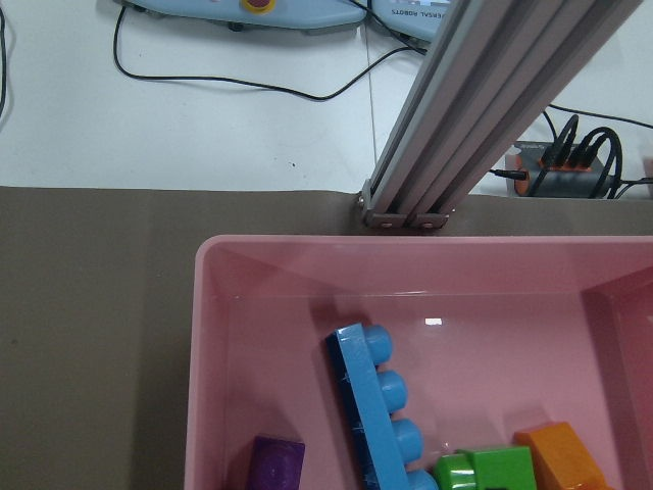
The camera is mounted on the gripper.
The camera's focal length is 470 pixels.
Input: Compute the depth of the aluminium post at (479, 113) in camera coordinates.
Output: 24.1 cm
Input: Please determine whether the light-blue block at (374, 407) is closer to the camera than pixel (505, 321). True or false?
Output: true
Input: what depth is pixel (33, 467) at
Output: 29.8 cm
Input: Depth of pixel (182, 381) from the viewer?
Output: 32.6 cm
